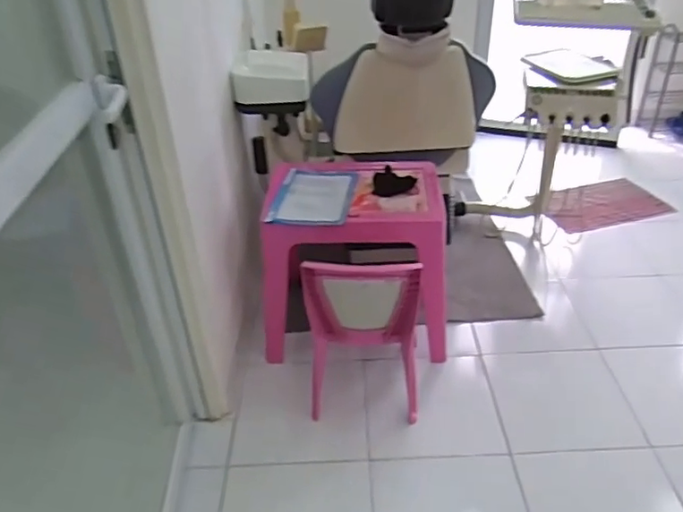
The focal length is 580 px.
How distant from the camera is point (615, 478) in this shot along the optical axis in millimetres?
1705

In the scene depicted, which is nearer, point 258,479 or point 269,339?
point 258,479

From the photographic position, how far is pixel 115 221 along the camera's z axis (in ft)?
4.319

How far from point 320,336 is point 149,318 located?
0.464m

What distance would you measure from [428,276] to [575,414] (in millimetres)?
1015

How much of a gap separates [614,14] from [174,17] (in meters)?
1.281

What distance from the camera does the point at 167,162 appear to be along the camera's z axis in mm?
1292

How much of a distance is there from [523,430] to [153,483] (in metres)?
1.587

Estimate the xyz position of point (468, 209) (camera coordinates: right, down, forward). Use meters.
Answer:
(0.578, -0.209, 2.600)

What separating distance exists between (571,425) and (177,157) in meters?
1.853

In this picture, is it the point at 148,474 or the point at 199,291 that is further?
the point at 148,474

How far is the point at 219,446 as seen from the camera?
1696mm

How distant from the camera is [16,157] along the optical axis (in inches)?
32.08

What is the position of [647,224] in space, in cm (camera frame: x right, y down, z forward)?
(133.8, -13.9, 248.2)

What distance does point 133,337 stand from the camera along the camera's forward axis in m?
1.573

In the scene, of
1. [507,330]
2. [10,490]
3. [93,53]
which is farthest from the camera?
[507,330]

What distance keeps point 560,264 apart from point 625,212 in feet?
1.151

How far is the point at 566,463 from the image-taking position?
5.952ft

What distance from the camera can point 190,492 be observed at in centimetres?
156.3

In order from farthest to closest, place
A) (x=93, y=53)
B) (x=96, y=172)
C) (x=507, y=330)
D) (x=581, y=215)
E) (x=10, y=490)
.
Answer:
(x=507, y=330), (x=581, y=215), (x=10, y=490), (x=96, y=172), (x=93, y=53)

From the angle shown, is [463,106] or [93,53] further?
[463,106]

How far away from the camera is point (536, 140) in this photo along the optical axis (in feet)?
7.295

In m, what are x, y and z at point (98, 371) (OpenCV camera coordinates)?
(-0.654, 0.311, 1.569)
